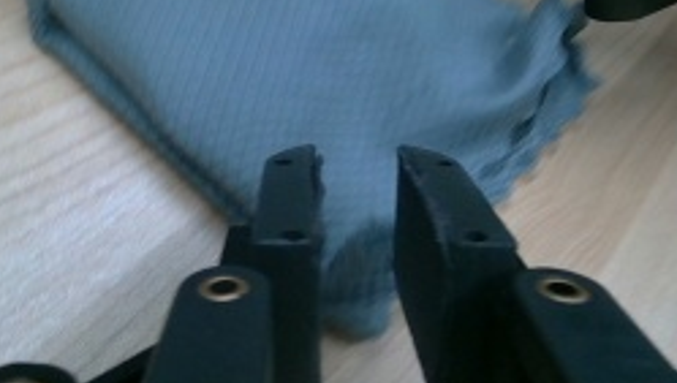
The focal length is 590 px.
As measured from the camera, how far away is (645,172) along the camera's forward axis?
176 mm

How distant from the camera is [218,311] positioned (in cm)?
6.5

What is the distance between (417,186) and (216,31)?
8.0 cm

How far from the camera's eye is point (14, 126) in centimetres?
12.4

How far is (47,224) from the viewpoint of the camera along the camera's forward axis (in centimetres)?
11.5

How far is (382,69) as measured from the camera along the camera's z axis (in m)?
0.16

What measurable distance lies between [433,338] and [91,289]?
0.07 m

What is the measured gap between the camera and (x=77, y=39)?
0.14 m

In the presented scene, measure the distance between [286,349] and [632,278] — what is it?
111 millimetres

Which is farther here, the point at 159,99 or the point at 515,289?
the point at 159,99

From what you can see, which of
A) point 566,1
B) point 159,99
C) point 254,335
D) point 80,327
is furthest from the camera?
point 566,1

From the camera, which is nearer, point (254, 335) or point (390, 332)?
point (254, 335)

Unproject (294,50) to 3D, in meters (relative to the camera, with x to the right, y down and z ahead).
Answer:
(-0.011, -0.036, 0.147)

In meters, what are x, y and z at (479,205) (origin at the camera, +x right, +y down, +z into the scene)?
(0.020, 0.002, 0.084)

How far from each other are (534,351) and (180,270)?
0.08 m

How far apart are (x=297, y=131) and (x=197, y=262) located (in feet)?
0.12

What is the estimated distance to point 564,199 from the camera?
0.16 m

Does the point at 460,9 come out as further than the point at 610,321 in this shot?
Yes

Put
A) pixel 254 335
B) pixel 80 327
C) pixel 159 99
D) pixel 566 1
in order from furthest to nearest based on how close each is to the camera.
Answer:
1. pixel 566 1
2. pixel 159 99
3. pixel 80 327
4. pixel 254 335

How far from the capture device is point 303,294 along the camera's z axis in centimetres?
7.6

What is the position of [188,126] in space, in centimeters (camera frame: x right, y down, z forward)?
(-3.3, -1.4, 12.8)

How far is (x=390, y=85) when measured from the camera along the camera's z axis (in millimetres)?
155

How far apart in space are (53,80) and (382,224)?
0.273ft
